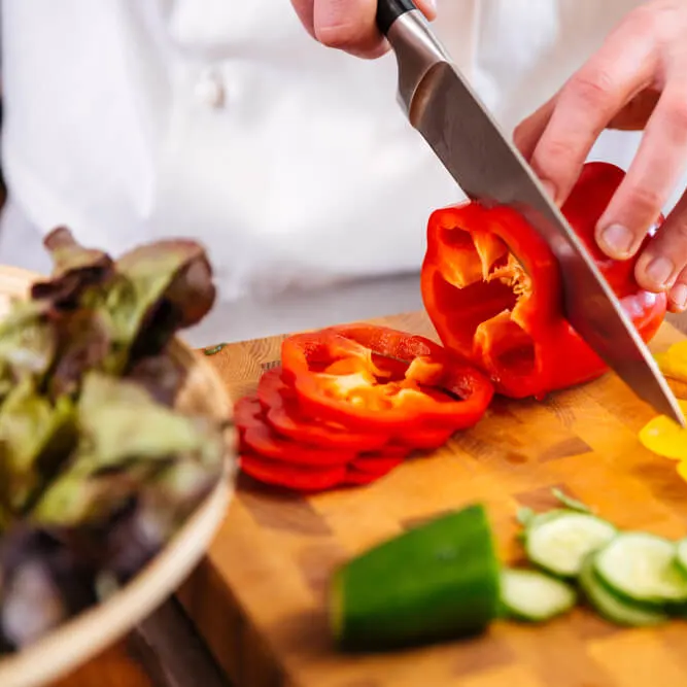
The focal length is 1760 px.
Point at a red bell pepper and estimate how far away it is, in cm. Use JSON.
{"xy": [524, 290], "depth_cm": 62.9}
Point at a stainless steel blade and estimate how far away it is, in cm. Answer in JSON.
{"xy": [523, 194], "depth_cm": 61.3}
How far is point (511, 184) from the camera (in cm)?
61.6
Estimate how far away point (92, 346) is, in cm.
51.7
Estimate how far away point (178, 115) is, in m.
0.752
